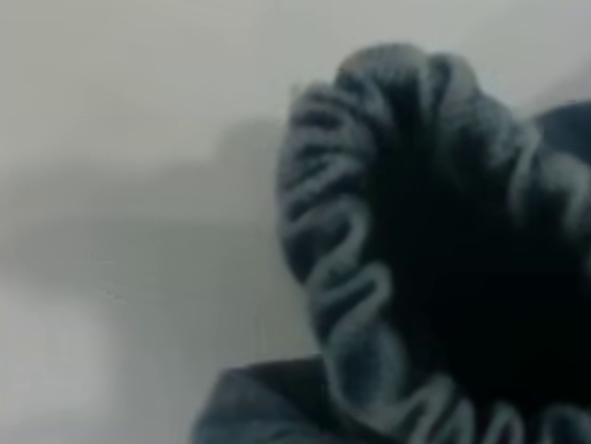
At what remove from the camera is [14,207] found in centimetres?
36.3

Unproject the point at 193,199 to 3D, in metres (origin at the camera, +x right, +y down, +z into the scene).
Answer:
(-0.031, -0.007, 0.369)

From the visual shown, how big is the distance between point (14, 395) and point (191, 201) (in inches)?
3.01

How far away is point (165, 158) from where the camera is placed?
371mm

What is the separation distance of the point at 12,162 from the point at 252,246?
74 millimetres

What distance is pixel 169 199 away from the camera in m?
0.368

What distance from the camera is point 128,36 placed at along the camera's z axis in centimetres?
37.9

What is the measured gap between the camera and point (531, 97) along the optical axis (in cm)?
38.8

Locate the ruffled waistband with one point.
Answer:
[544, 431]

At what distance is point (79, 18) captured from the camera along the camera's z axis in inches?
14.91

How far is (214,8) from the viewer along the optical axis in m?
0.384

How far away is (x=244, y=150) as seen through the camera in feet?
1.228

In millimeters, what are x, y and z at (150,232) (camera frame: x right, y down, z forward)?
(-43, 3, 365)

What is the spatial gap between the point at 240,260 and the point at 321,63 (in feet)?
0.225
